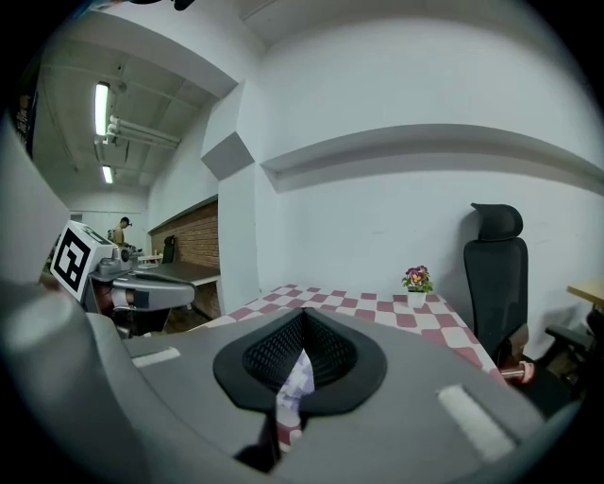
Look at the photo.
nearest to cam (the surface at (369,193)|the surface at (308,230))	the surface at (369,193)
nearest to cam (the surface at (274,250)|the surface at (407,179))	the surface at (407,179)
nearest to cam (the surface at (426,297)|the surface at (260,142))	the surface at (426,297)
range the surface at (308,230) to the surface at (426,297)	67.4cm
